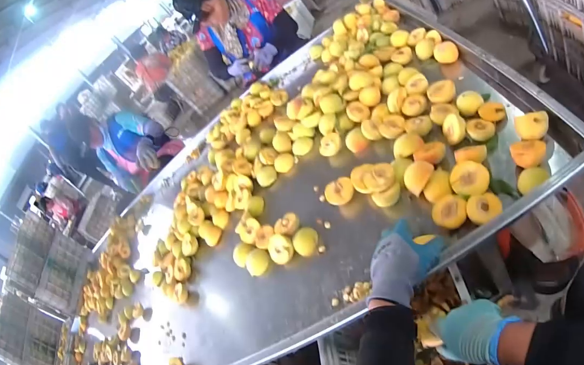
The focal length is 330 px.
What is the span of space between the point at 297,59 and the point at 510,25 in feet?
3.274

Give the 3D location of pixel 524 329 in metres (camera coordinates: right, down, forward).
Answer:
(0.249, 0.169, 0.278)

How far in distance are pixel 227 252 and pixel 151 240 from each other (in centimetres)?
67.8

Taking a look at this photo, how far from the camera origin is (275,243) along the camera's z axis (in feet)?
2.280

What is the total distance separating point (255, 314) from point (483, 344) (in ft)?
1.637

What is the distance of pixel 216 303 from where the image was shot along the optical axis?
2.623 feet

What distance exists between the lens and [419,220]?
55.3 centimetres

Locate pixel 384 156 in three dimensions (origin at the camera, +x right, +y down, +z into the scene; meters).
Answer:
(0.215, -0.060, 0.754)

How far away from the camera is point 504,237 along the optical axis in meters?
0.617

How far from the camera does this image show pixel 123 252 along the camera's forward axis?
4.702ft

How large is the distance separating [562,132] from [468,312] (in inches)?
14.00

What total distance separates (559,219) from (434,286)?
35.7cm

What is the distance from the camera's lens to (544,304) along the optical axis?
60.1 centimetres

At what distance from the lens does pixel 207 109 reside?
3.325 m

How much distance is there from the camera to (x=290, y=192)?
878mm

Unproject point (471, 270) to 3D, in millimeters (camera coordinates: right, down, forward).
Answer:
(415, 211, 683)

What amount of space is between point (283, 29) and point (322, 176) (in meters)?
1.011

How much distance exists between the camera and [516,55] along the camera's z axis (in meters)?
1.037
